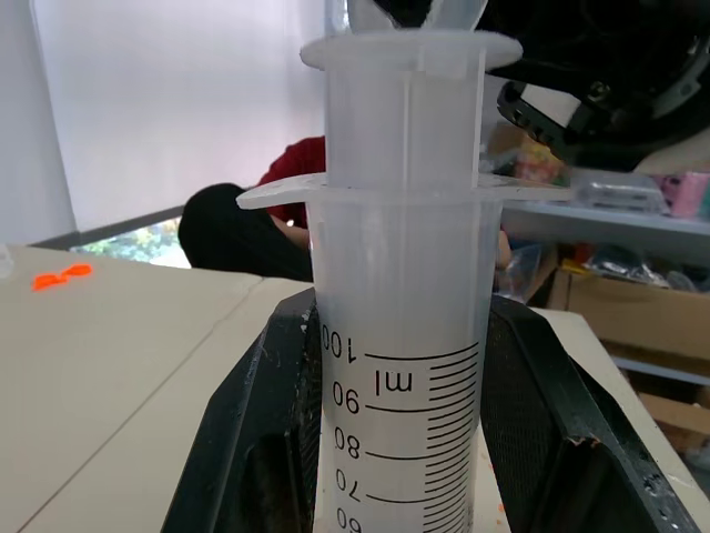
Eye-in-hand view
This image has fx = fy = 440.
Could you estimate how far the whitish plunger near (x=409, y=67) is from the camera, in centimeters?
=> 6.7 centimeters
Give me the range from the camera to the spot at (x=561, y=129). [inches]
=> 4.5 inches
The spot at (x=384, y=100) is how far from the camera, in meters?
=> 0.070 meters
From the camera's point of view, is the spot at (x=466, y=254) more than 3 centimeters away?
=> yes
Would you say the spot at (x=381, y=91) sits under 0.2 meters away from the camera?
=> yes
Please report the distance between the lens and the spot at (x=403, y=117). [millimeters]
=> 70 millimeters
